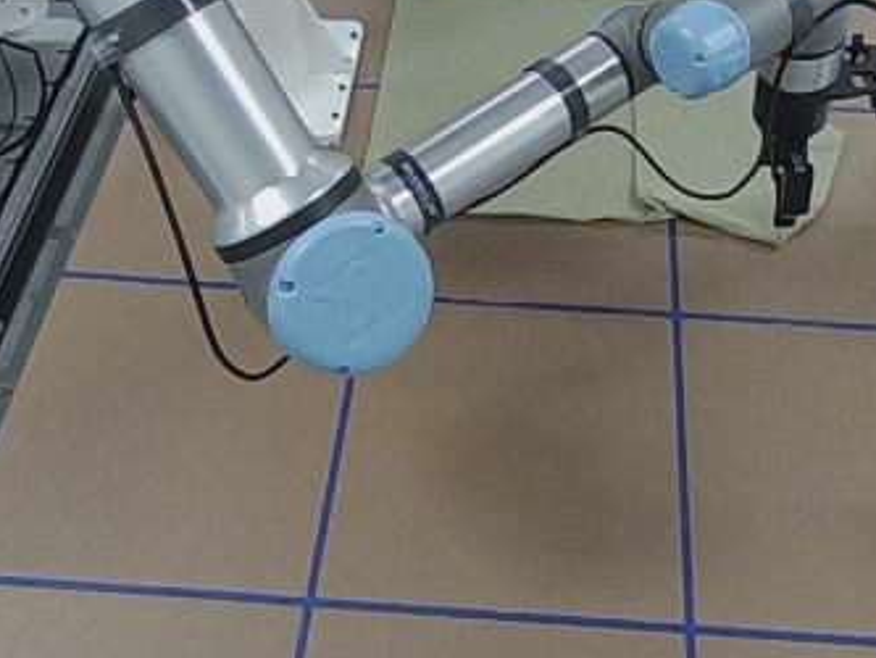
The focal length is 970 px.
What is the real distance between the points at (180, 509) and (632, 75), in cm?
67.5
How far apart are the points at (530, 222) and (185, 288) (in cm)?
46.4
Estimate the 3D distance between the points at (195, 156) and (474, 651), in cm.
59.6
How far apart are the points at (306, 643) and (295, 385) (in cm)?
31.6
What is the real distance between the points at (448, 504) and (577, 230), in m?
0.44
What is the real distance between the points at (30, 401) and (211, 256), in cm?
28.8
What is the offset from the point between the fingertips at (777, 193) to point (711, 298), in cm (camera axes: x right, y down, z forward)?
-2.9, 10.9, 19.4
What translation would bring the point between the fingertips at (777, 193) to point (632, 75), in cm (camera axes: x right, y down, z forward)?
-18.2, -8.5, -16.9
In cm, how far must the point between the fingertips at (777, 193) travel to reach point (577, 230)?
32.5
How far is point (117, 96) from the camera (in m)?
0.63
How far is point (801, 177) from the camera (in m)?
0.95
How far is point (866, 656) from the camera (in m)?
0.99
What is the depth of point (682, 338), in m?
1.22
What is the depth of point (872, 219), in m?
1.34
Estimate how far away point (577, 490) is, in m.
1.10
